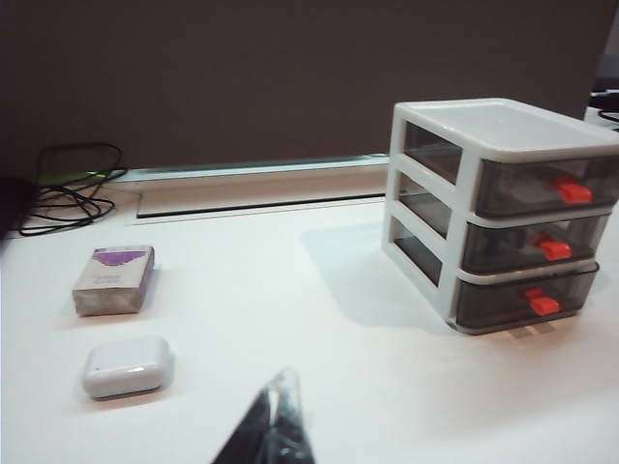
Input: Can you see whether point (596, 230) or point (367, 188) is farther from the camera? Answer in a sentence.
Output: Between point (596, 230) and point (367, 188), the one lying at greater depth is point (367, 188).
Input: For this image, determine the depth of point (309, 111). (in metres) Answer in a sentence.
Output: The range from the camera to point (309, 111) is 0.682 metres.
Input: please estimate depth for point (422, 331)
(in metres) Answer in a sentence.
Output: In camera coordinates, point (422, 331) has a depth of 0.371 metres.
